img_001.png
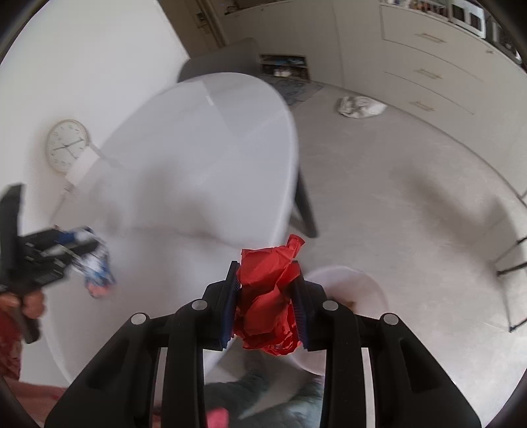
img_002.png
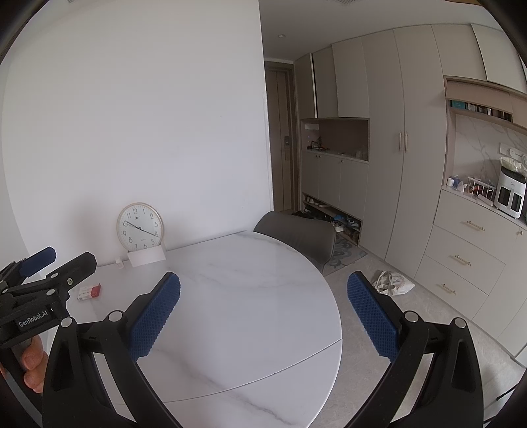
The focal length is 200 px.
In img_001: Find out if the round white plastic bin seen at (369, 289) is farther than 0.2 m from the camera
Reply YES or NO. YES
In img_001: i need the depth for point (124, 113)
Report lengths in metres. It's roughly 0.719 m from the lens.
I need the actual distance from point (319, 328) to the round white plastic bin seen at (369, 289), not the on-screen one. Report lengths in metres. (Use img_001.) My estimate is 0.442 m.
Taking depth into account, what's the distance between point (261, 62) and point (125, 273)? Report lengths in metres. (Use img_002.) Approximately 1.291 m.
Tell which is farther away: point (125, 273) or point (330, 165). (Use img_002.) Point (330, 165) is deeper.
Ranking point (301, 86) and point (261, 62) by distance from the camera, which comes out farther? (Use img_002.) It's point (301, 86).
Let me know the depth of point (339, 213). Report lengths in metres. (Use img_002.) It's about 2.441 m away.
